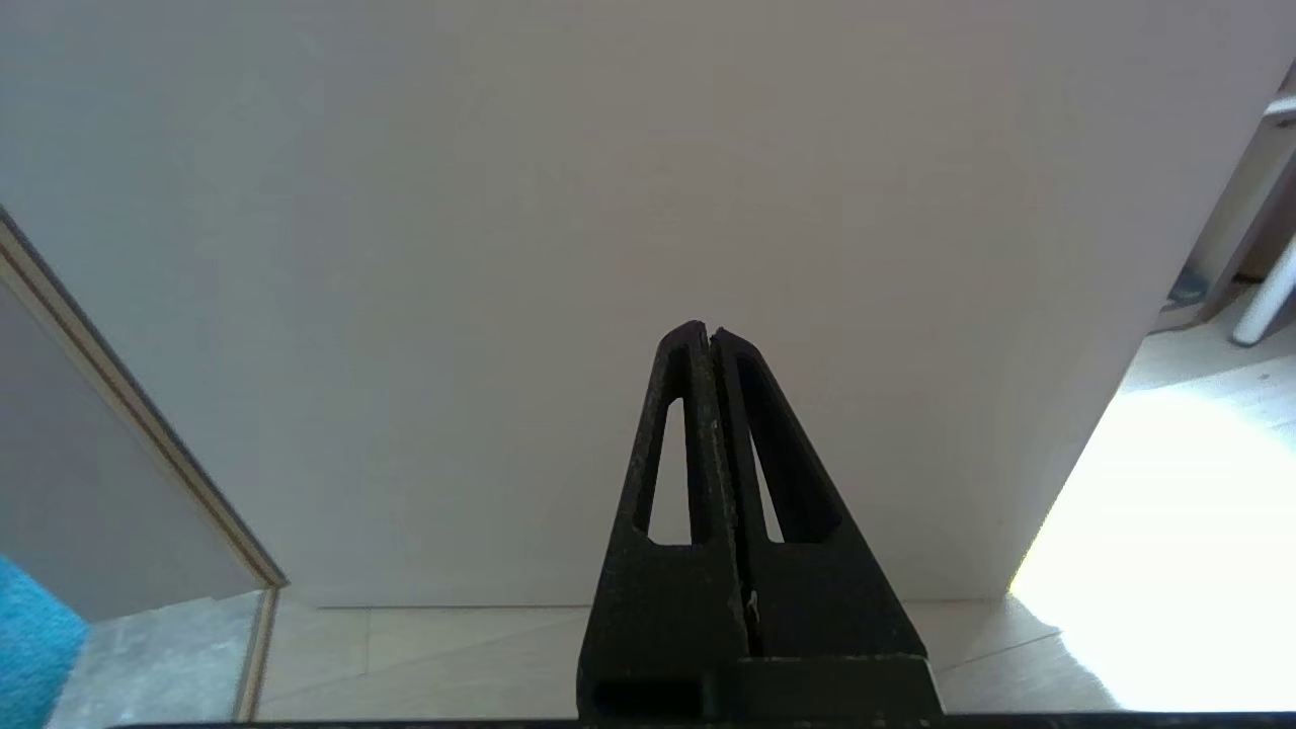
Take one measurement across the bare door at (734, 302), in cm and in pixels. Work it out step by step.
Real size ≈ 91.1 cm
Opposite edges: (80, 302), (1159, 302)
Size in the image = 1159 - 80 = 1079 px
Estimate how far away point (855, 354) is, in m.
0.576
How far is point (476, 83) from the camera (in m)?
0.429
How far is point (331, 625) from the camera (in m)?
0.872
